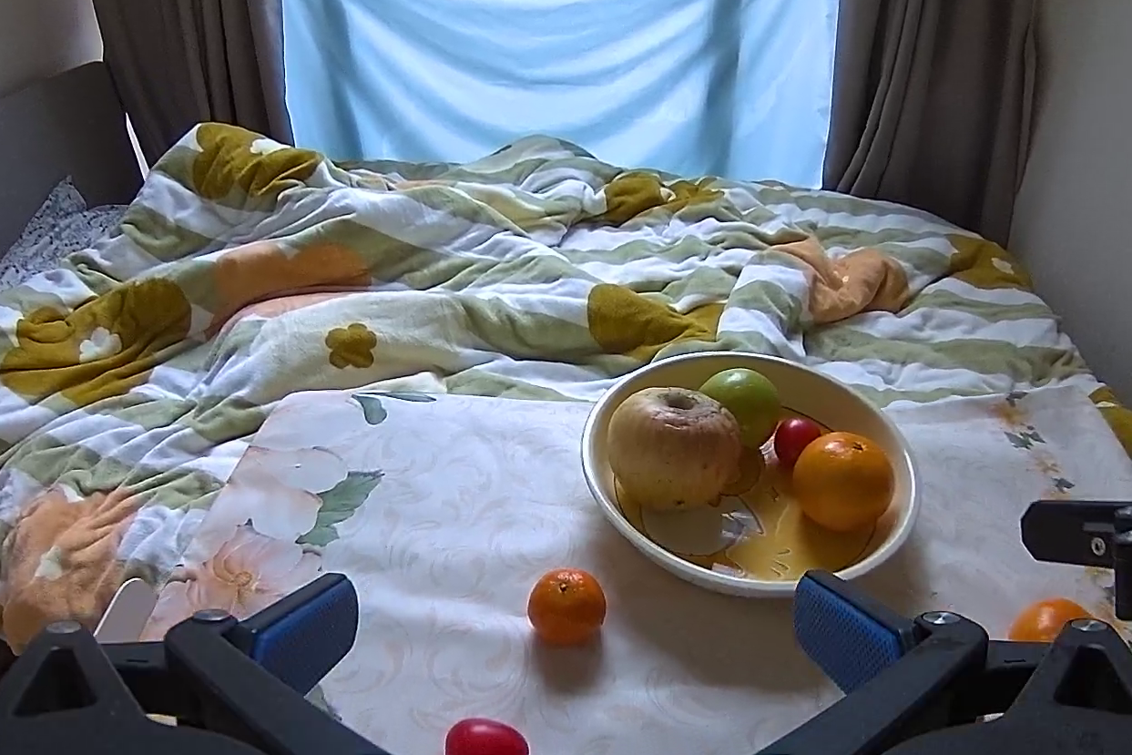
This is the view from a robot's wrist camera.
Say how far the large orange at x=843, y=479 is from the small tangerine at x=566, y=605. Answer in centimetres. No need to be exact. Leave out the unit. 16
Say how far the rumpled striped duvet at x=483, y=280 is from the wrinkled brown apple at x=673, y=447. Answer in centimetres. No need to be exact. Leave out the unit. 64
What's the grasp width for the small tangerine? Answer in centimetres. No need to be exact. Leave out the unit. 4
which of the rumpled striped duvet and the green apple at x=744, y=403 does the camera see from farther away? rumpled striped duvet
